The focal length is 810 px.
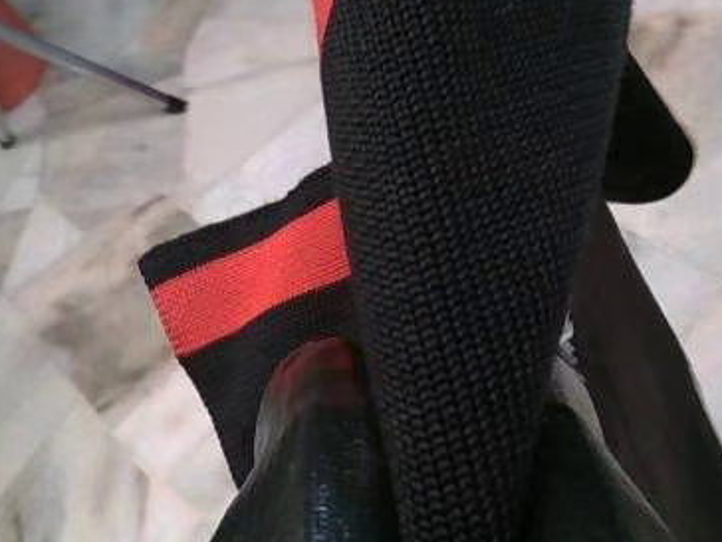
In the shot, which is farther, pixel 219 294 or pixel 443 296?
pixel 219 294

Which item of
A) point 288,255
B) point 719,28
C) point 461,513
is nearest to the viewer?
point 461,513

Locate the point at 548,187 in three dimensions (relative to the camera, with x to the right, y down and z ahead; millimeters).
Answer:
(15, -7, 63)

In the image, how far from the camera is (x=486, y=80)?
63 millimetres

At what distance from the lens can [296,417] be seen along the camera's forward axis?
0.067 m

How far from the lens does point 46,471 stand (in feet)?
3.606

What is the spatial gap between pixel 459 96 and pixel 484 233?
1.1 cm

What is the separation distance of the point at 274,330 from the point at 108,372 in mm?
1072

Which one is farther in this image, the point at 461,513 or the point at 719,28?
the point at 719,28

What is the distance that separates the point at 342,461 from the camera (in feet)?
0.202

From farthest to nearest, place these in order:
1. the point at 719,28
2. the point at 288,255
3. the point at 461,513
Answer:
the point at 719,28 → the point at 288,255 → the point at 461,513

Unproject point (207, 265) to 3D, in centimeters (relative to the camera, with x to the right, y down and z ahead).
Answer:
(-2.4, -0.1, 12.5)

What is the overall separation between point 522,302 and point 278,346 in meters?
0.062

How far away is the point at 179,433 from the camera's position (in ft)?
3.387

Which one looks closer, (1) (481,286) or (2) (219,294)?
(1) (481,286)

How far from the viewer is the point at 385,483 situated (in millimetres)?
61

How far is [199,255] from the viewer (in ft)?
0.412

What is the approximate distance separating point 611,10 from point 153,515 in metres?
1.028

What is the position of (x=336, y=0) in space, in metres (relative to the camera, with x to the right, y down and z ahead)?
(-0.002, -0.023, 0.069)

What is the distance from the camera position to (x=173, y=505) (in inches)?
39.11

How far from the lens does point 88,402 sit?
3.665ft

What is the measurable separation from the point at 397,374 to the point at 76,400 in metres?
1.158
